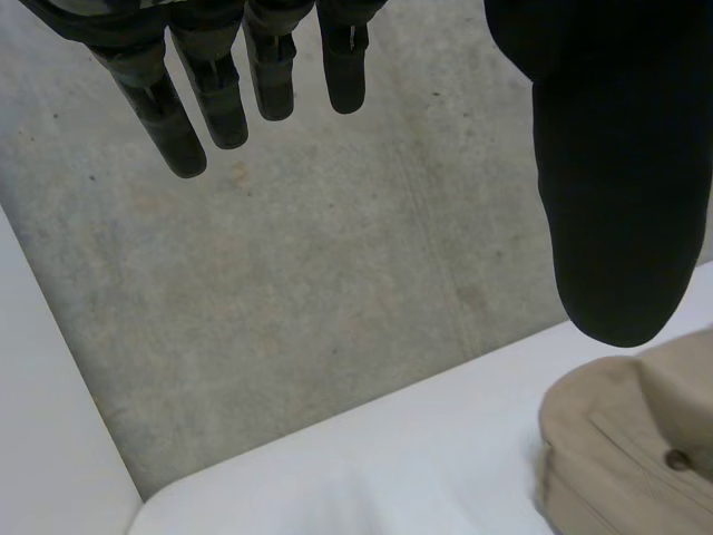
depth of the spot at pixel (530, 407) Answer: around 0.587 m
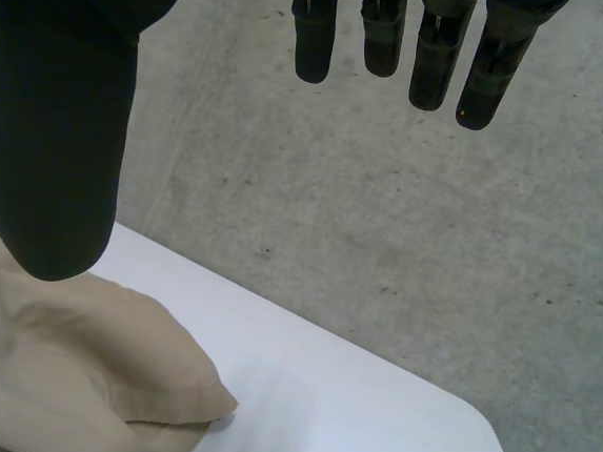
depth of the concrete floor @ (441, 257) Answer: around 0.660 m
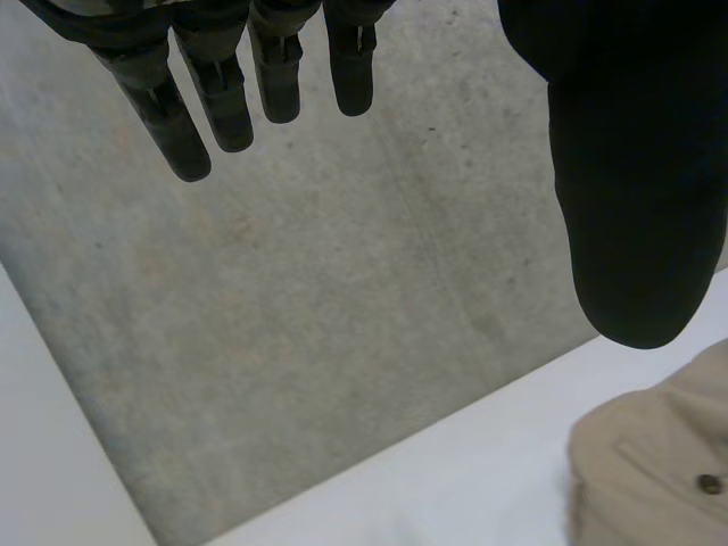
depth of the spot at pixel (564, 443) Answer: around 0.574 m
